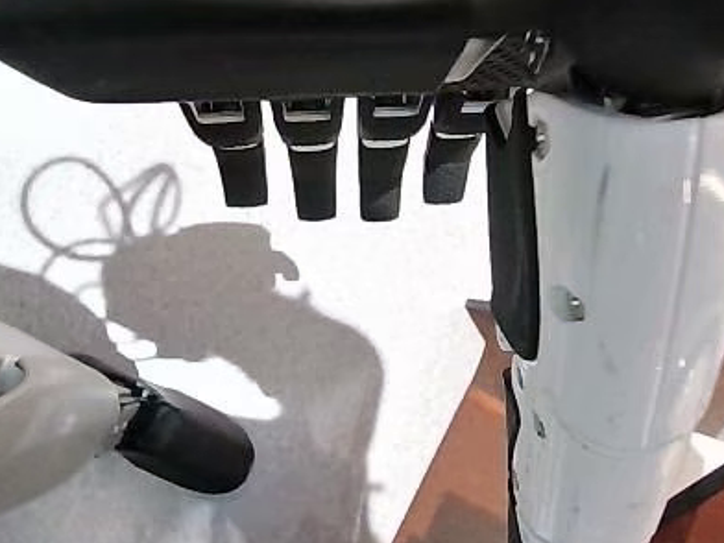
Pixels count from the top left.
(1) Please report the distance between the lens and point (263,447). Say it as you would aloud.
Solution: Nineteen inches
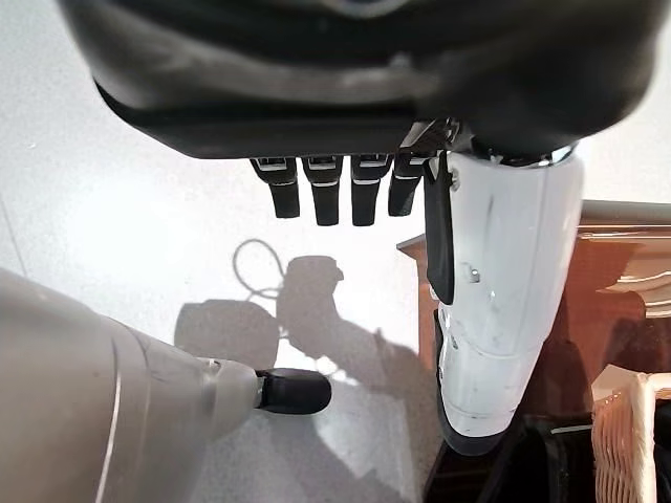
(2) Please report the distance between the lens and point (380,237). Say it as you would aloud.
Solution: Twenty-three inches
